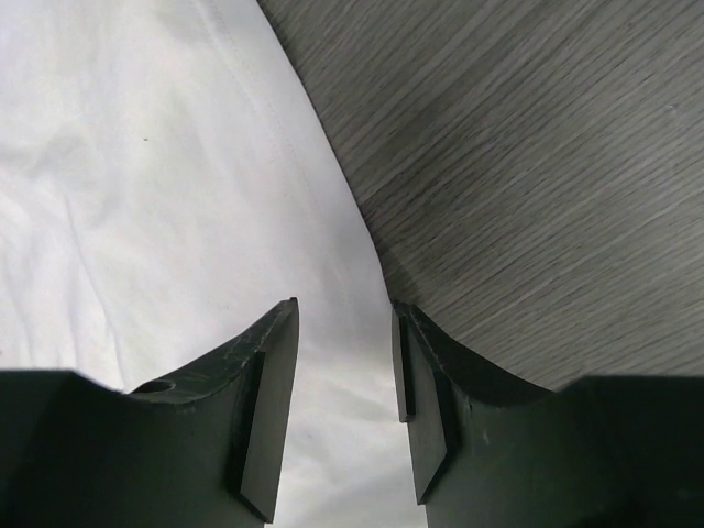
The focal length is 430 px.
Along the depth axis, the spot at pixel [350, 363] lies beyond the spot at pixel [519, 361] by 26 mm.
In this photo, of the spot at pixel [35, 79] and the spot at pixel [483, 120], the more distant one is the spot at pixel [35, 79].
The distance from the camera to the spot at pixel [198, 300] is 206 mm.
